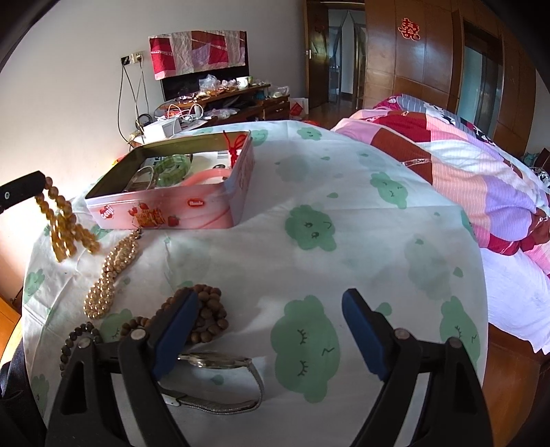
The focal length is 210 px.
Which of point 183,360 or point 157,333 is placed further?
point 183,360

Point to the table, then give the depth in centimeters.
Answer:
(343, 224), 18.6 centimeters

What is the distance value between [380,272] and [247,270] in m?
0.10

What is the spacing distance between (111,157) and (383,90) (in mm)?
3096

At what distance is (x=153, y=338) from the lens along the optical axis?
65 millimetres

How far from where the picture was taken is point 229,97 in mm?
1401

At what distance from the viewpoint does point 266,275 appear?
15.5 centimetres

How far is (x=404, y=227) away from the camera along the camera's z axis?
17.4 cm

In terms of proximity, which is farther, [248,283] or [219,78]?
[219,78]

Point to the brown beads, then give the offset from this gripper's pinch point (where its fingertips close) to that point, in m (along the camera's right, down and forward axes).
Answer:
(209,313), offset (-0.037, 0.012, -0.009)

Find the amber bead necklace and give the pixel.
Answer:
[63,224]

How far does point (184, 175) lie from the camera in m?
0.27

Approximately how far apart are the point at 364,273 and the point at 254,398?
0.12 meters

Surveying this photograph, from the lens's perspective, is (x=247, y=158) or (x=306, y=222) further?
(x=247, y=158)

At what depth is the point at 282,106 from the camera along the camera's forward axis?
1751mm

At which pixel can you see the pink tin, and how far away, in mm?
(193,206), 177 mm

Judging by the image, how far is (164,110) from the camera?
4.008ft

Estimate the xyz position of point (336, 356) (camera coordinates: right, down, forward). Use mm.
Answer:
(42, 75, 109)

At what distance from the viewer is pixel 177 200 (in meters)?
0.17

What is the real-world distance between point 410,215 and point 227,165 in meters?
0.24

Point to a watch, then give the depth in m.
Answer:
(220, 364), 0.098 m

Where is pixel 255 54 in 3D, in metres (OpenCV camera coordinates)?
(-0.134, -1.846, 1.575)
